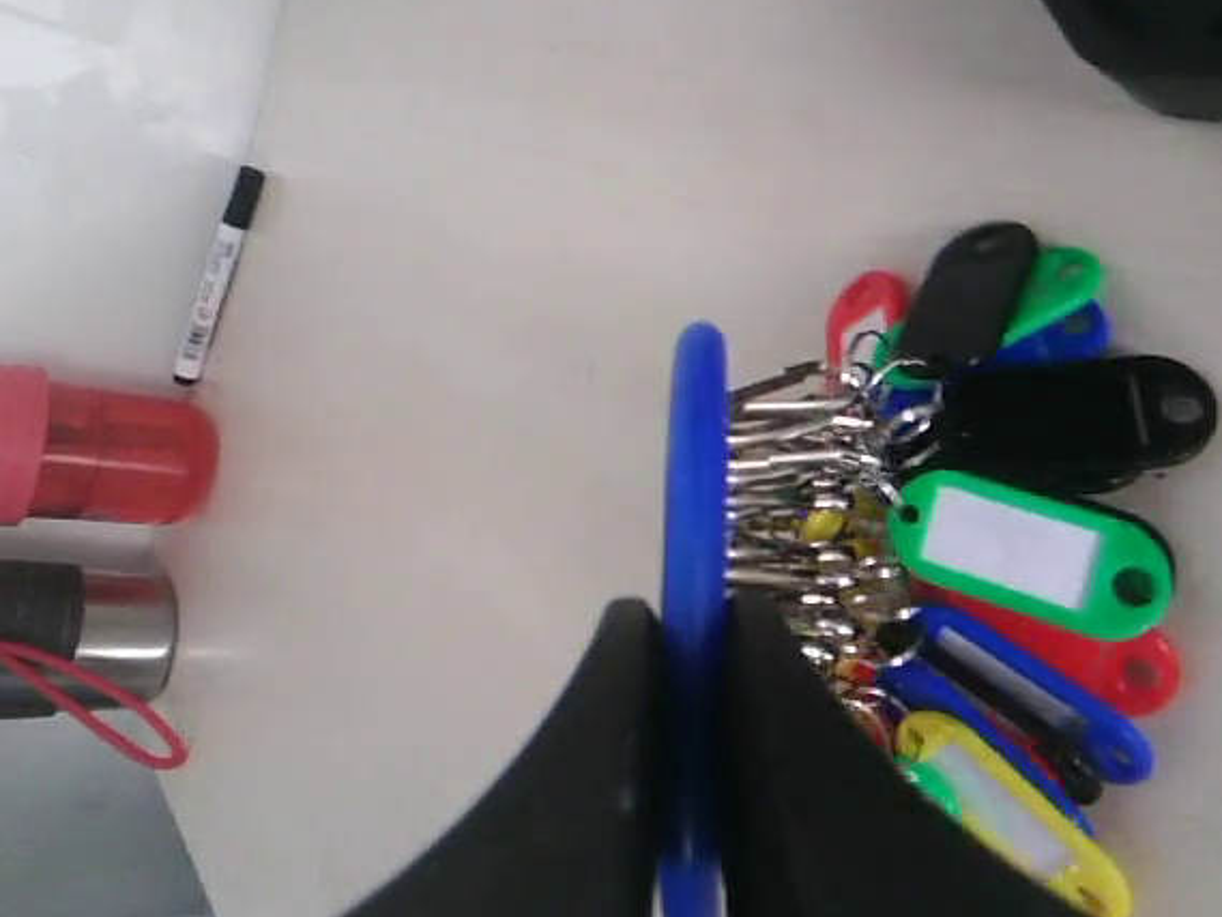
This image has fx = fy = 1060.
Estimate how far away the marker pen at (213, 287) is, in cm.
67.4
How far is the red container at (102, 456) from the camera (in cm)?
58.3
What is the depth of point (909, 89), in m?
0.265
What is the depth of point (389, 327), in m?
0.475
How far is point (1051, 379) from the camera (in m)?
0.205
